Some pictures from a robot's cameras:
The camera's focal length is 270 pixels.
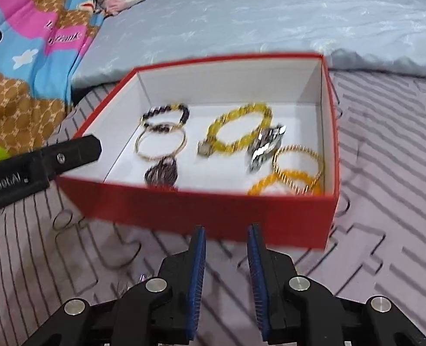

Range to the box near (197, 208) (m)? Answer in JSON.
{"value_m": 0.170}
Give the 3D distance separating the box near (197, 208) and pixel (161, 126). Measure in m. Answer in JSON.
{"value_m": 0.172}
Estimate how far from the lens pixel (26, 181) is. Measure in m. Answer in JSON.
{"value_m": 0.096}
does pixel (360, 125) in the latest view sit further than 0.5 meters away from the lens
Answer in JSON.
{"value": false}
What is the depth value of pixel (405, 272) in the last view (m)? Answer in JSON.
{"value_m": 0.147}
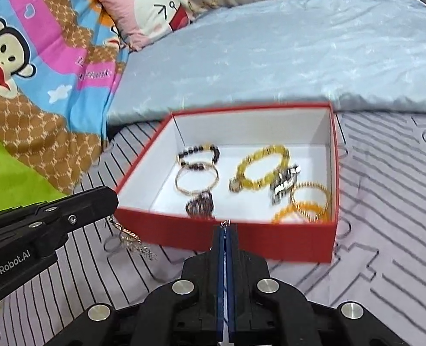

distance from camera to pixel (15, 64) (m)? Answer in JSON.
{"value_m": 0.462}
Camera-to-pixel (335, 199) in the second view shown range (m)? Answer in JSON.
{"value_m": 0.205}
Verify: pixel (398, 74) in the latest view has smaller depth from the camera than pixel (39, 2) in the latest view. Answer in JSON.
{"value": true}
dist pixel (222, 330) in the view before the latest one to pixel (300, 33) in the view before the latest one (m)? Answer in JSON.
{"value_m": 0.393}
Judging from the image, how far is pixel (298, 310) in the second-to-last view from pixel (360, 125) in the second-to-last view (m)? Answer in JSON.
{"value_m": 0.239}
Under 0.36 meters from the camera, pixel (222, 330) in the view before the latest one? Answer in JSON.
{"value": true}
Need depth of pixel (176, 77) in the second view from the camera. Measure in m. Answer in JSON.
{"value_m": 0.570}
